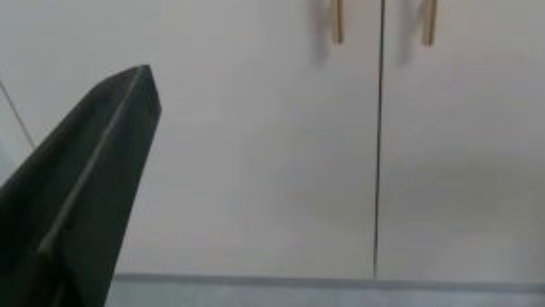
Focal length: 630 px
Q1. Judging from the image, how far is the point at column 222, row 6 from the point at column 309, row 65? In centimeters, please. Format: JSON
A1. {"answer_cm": 10.1}

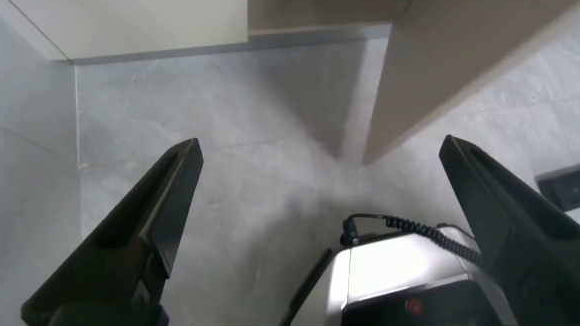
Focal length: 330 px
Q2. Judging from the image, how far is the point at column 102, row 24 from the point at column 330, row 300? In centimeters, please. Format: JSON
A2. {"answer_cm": 66.1}

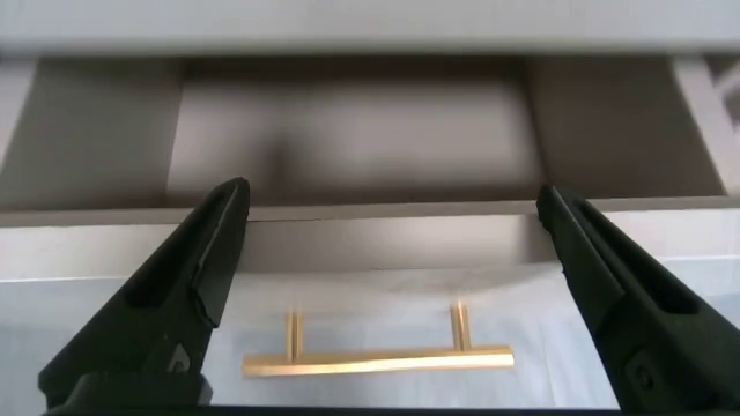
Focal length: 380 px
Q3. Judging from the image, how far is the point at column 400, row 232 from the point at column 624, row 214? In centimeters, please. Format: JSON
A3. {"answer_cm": 7.9}

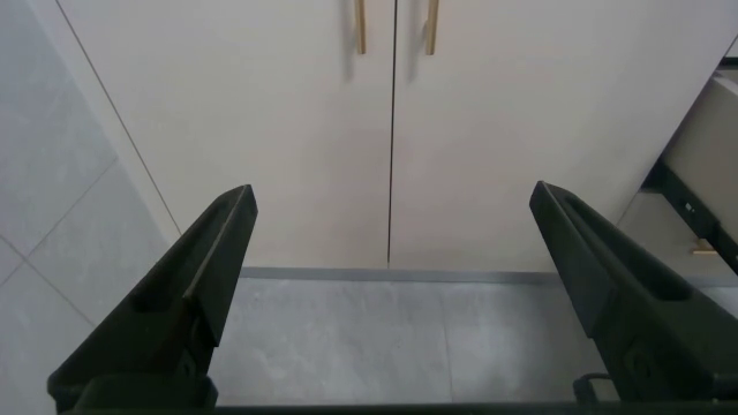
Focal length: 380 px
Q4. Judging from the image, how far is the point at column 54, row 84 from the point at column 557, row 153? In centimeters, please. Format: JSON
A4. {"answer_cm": 68.6}

